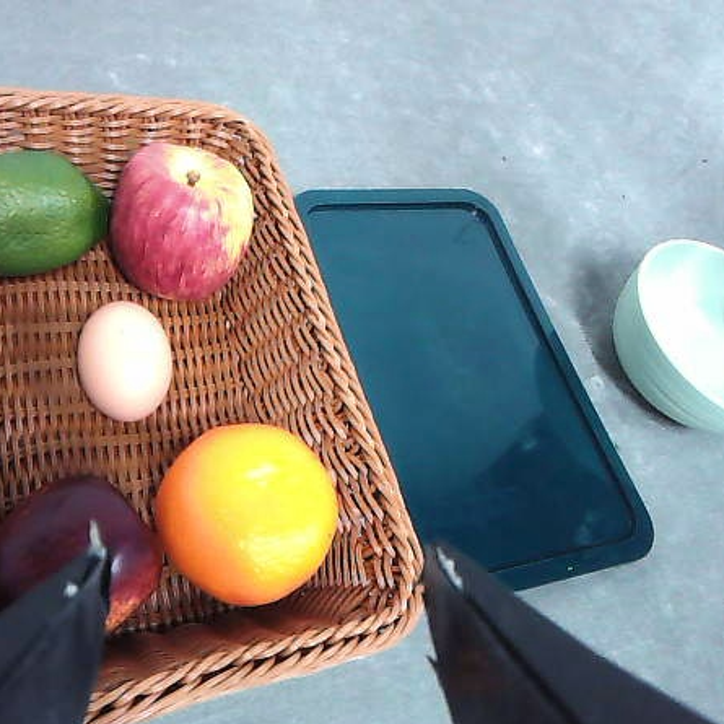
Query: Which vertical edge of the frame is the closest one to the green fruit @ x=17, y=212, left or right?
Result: Left.
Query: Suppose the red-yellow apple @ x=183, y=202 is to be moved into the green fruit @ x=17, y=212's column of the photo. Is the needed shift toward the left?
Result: Yes.
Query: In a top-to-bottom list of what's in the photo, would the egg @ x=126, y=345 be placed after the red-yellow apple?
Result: Yes.
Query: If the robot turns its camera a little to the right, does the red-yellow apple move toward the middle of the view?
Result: No.
